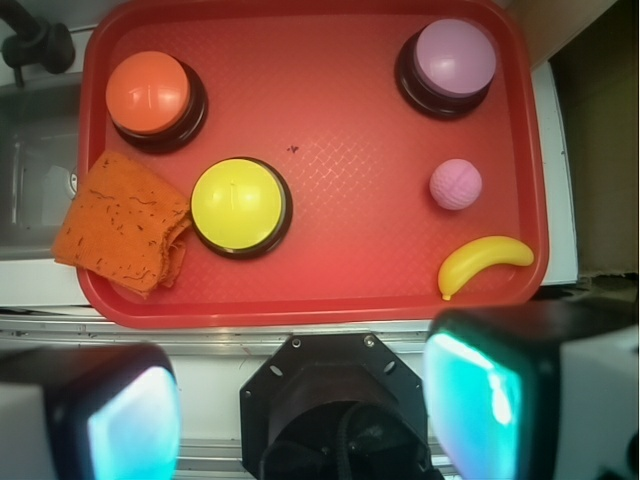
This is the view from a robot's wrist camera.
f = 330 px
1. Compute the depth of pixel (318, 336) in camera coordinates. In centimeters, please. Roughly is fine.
Relative to the camera, pixel (318, 336) sits at a depth of 28 centimetres.
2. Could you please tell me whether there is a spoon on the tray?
No, there is no spoon on the tray.
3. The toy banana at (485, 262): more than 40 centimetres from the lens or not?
No.
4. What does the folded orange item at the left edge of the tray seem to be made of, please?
Soft fabric
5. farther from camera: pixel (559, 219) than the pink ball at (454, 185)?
Yes.
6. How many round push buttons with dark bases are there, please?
There are three round push buttons with dark bases.
